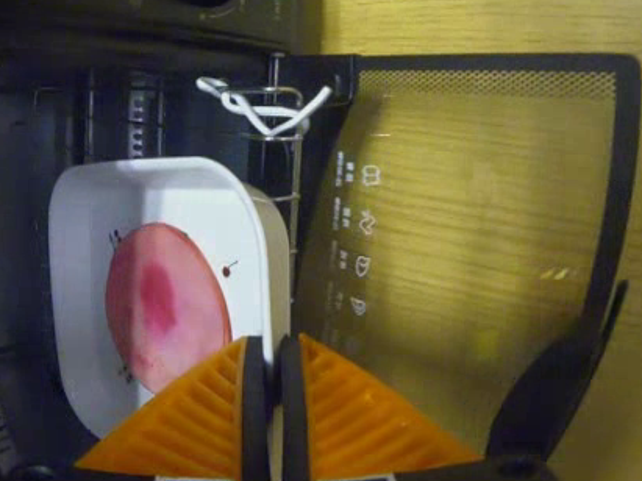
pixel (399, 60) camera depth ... 0.21 meters
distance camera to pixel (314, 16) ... 0.23 meters
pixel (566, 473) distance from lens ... 0.20 meters
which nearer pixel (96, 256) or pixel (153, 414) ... pixel (153, 414)
